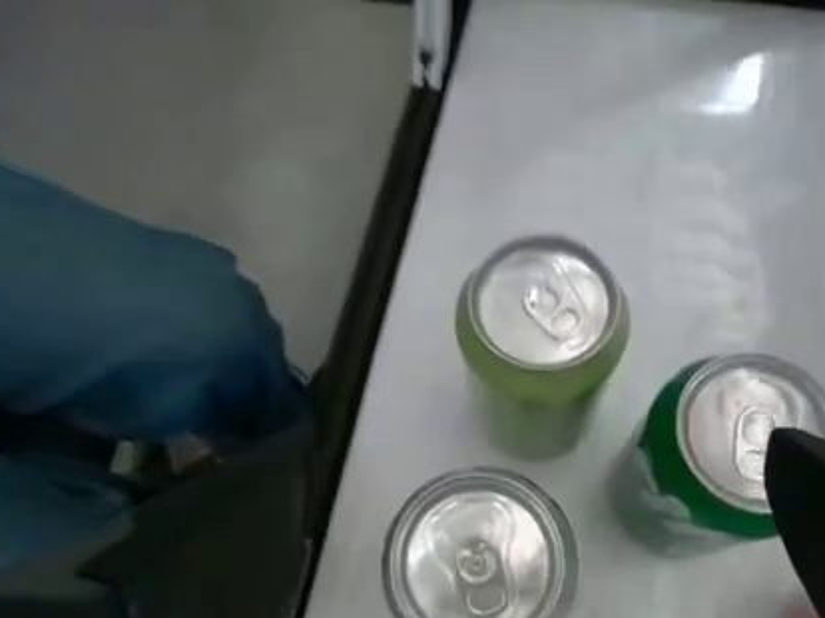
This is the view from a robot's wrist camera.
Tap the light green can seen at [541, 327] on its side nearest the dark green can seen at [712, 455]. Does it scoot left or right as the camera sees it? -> left
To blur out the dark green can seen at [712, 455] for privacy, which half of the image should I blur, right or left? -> right
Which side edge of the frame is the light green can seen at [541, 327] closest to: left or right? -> right
